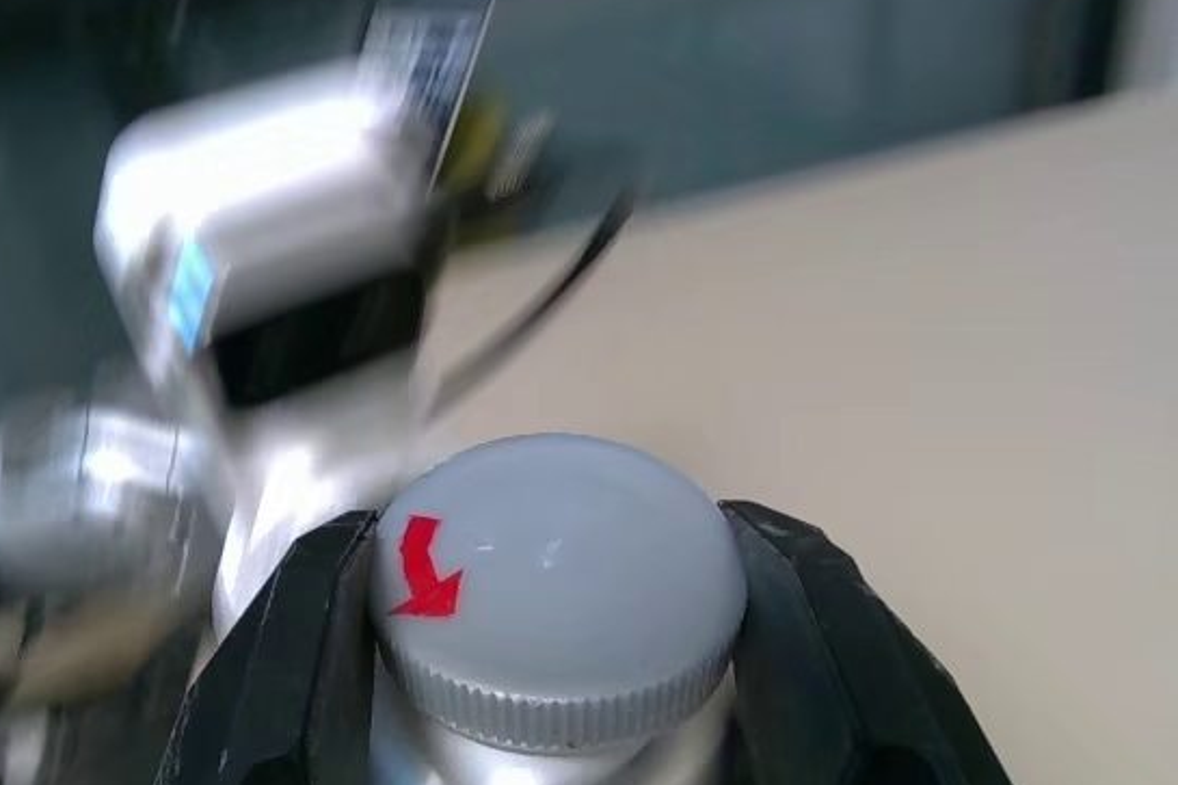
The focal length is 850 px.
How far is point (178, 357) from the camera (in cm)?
15.7
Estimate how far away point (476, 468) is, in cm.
12.8
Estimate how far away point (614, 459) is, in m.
0.128
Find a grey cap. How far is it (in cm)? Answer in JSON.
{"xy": [560, 582], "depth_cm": 11.1}
